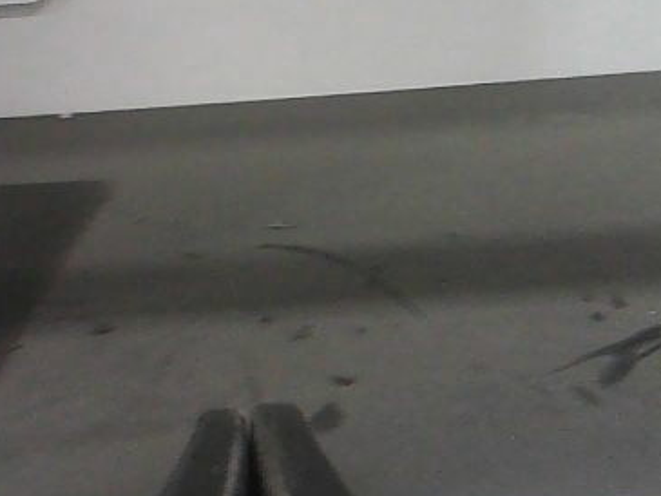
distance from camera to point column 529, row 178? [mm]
778 millimetres

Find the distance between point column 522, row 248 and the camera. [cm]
63.6 centimetres

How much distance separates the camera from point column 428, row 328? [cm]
53.6 centimetres

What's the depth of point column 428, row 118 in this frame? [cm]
87.2 centimetres

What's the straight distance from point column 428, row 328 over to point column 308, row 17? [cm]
49.6 centimetres

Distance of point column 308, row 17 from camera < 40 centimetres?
No

